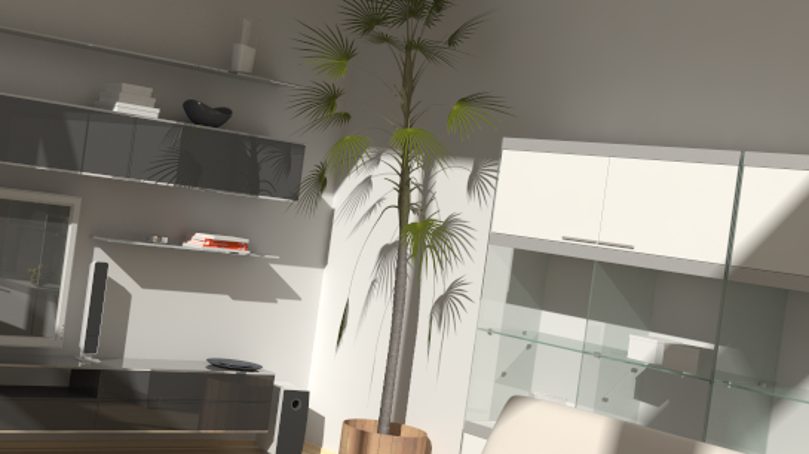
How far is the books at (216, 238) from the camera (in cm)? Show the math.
Edge pixels: (191, 236), (249, 241)
Real span ~ 29.4 cm
Apparent span = sqrt((249 - 191)**2 + (241 - 236)**2) = 58 px
Focal length ~ 1320 px
Depth = focal length * real span / apparent span = 1320 * 29.4 / 58 = 669.1 cm
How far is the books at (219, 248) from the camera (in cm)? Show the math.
Edge pixels: (182, 244), (249, 254)
Real span ~ 34.7 cm
Apparent span = sqrt((249 - 182)**2 + (254 - 244)**2) = 68 px
Depth = focal length * real span / apparent span = 1320 * 34.7 / 68 = 673.6 cm
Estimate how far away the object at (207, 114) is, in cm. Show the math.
Edge pixels: (182, 104), (231, 116)
Real span ~ 25.4 cm
Apparent span = sqrt((231 - 182)**2 + (116 - 104)**2) = 50 px
Depth = focal length * real span / apparent span = 1320 * 25.4 / 50 = 670.6 cm
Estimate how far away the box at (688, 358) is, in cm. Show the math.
Edge pixels: (662, 355), (713, 364)
Real span ~ 20.0 cm
Apparent span = sqrt((713 - 662)**2 + (364 - 355)**2) = 52 px
Depth = focal length * real span / apparent span = 1320 * 20.0 / 52 = 507.7 cm
